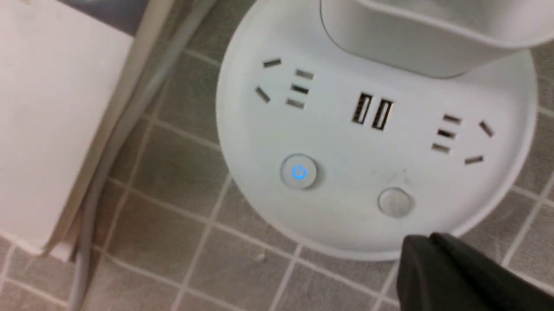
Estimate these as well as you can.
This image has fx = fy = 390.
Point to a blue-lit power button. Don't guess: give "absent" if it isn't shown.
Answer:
(299,172)
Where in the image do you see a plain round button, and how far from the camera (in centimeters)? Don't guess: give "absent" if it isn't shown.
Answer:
(394,201), 16.9 cm
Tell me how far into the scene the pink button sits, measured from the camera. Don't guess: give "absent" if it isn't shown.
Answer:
absent
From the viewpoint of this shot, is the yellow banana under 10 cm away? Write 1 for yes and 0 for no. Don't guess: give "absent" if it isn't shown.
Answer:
absent
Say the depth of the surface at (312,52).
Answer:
~16.3 cm.
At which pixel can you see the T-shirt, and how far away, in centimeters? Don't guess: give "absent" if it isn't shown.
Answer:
absent
